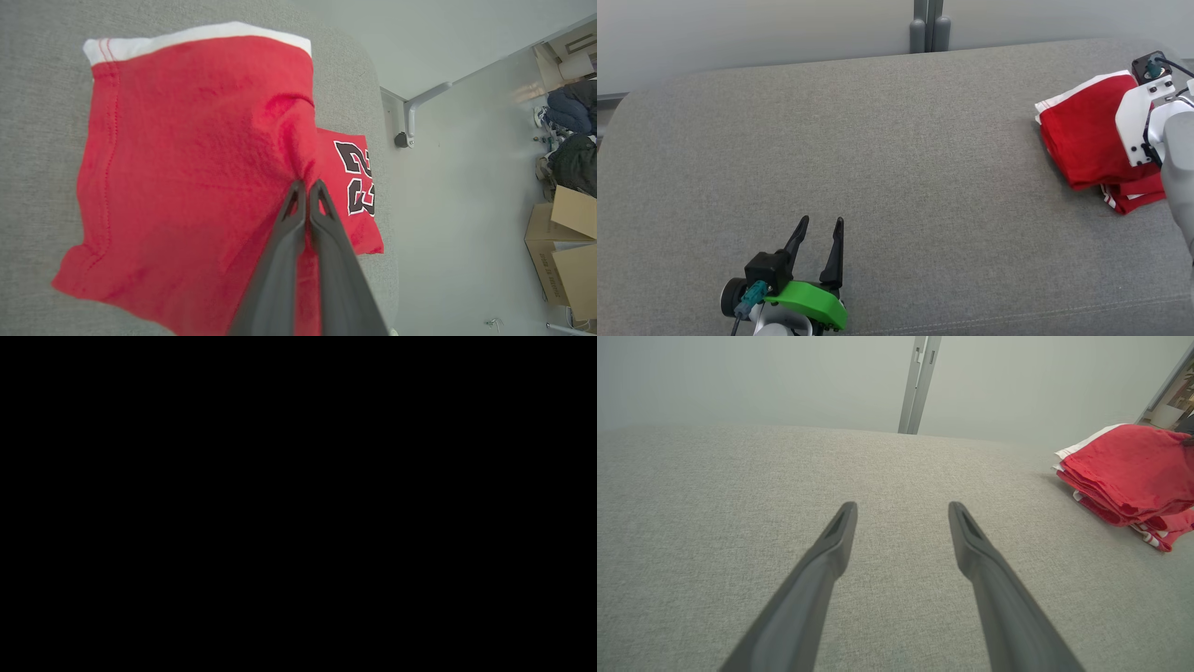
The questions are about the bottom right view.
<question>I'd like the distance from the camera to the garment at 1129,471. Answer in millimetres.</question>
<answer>around 326 millimetres</answer>
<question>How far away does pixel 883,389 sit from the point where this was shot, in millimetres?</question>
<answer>around 683 millimetres</answer>
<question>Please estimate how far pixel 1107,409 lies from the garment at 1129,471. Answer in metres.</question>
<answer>around 0.939 metres</answer>
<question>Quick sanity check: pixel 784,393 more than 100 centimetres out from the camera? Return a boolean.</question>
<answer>false</answer>
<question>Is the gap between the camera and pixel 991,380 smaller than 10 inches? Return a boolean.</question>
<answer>false</answer>
